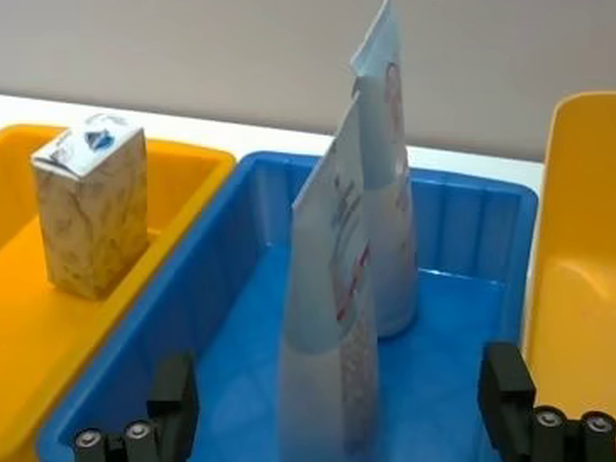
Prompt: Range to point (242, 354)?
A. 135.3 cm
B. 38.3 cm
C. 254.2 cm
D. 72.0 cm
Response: B.

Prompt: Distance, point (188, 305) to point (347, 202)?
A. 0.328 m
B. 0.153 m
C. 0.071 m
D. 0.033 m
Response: B.

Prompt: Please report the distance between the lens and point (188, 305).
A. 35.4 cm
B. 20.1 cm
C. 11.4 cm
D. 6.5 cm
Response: A.

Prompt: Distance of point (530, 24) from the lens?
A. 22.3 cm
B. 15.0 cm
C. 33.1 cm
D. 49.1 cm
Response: D.

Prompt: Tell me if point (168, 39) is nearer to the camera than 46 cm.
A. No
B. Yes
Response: A.

